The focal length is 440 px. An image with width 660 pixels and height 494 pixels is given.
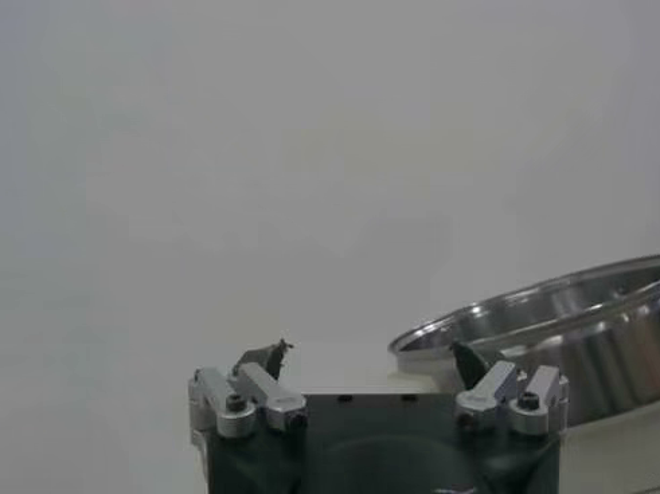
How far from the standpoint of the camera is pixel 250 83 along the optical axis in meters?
0.751

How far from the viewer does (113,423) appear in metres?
0.664

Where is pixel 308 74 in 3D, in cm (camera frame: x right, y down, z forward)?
(-3.7, -30.1, 77.2)

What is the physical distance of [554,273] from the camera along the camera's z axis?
0.825 metres

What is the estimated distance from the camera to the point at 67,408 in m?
0.656

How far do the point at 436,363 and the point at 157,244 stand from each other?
500 mm

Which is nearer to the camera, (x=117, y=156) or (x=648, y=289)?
(x=648, y=289)

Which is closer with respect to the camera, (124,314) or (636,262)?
(636,262)

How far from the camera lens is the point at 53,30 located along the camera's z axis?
697 millimetres

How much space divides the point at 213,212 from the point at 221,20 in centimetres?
32.8

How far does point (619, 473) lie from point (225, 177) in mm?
631

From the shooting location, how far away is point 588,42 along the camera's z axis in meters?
0.908

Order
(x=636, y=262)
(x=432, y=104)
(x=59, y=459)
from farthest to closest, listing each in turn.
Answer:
(x=432, y=104) > (x=59, y=459) > (x=636, y=262)

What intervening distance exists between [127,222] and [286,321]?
0.962 feet

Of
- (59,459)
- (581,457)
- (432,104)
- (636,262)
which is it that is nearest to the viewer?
(581,457)

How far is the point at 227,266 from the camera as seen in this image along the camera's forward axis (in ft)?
2.346

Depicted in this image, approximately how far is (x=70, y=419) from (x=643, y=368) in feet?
2.352

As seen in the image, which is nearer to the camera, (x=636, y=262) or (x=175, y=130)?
(x=636, y=262)

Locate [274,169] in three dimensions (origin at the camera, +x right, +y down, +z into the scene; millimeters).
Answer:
(-92, -129, 746)

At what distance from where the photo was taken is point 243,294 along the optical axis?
0.715 meters

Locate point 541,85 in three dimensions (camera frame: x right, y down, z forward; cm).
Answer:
(42.5, -32.6, 87.1)

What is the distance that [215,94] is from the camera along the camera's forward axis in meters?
0.738

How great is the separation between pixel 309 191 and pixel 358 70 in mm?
240
